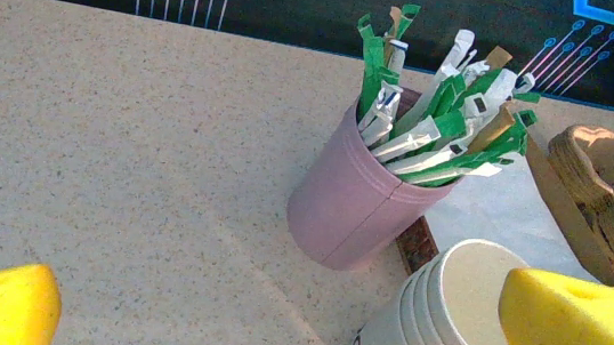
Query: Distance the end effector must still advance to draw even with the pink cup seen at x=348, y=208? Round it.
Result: 23 centimeters.
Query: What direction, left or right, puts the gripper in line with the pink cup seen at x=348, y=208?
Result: Right.
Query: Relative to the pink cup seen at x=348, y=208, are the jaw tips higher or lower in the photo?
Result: Lower.
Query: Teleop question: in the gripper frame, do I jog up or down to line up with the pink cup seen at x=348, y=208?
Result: Down.
